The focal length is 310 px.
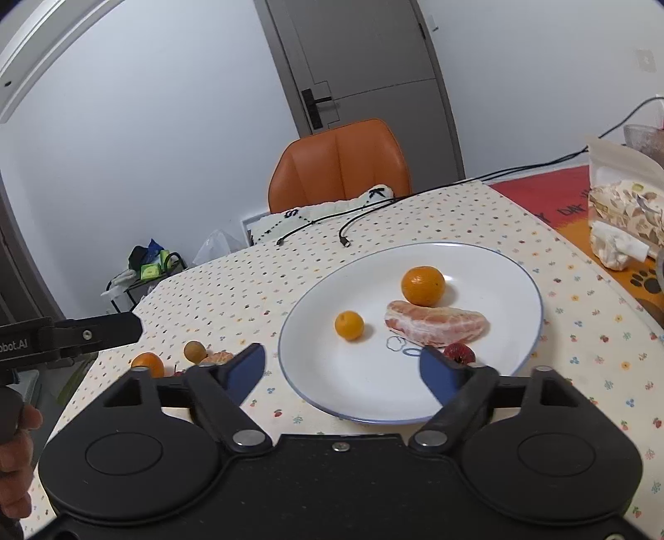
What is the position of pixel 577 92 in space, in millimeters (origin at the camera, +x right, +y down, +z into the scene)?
(684, -527, 583)

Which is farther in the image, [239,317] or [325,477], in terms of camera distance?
[239,317]

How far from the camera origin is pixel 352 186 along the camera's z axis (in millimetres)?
956

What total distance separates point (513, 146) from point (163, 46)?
1.988 meters

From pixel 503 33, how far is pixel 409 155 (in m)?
0.971

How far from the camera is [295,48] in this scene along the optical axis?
1.361m

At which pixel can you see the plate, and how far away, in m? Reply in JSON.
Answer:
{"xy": [508, 339], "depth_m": 0.198}

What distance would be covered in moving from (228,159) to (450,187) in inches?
58.36

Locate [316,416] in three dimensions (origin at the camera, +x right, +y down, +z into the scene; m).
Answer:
(-0.019, 0.105, 0.212)

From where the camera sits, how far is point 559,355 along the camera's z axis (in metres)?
0.182

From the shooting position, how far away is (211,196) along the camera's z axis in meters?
1.740

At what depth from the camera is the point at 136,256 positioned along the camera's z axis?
1.717 m

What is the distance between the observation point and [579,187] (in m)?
0.407

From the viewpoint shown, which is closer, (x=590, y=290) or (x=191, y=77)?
(x=590, y=290)

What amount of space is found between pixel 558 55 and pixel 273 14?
146.3cm

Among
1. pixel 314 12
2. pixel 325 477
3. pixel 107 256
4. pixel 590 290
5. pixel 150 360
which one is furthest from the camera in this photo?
pixel 107 256

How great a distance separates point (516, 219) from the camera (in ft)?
1.220

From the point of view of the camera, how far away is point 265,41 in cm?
133.4
